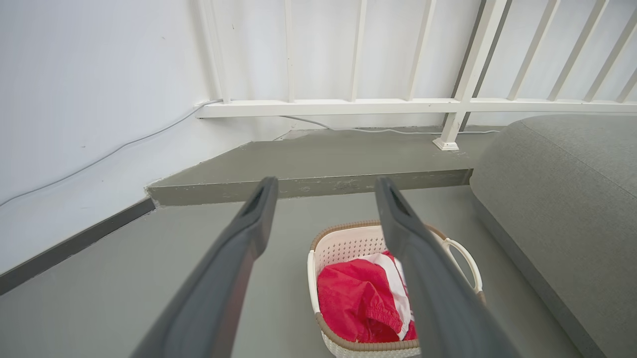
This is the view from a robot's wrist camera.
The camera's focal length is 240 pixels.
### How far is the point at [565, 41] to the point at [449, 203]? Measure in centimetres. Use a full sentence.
Measured in 3D, the distance from the point at [565, 41] to the point at [449, 203] is 74.4 cm.

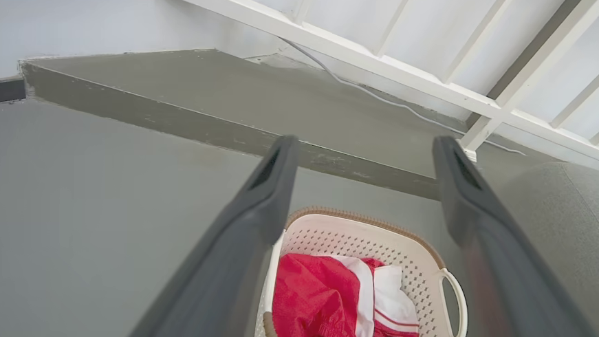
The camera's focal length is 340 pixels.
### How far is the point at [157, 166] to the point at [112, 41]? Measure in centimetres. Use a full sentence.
Measured in 3D, the distance from the point at [157, 166] to the point at [112, 41] is 26.7 cm.

